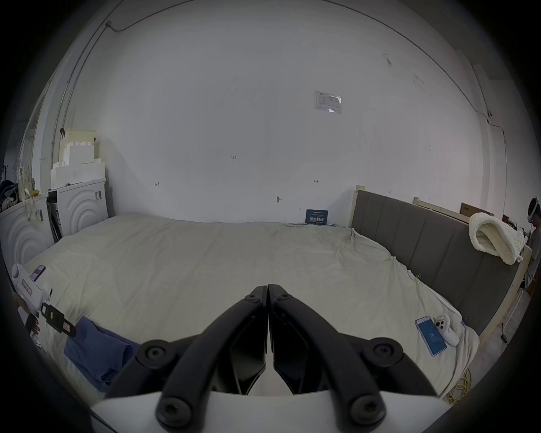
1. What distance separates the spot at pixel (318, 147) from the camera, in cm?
The camera's distance to the spot at pixel (318, 147) comes out to 107.6 cm.
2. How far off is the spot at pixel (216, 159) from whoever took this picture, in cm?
The spot at pixel (216, 159) has a depth from the camera of 106.5 cm.
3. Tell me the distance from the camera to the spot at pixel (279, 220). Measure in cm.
In this image, the depth of the spot at pixel (279, 220) is roughly 121.2 cm.
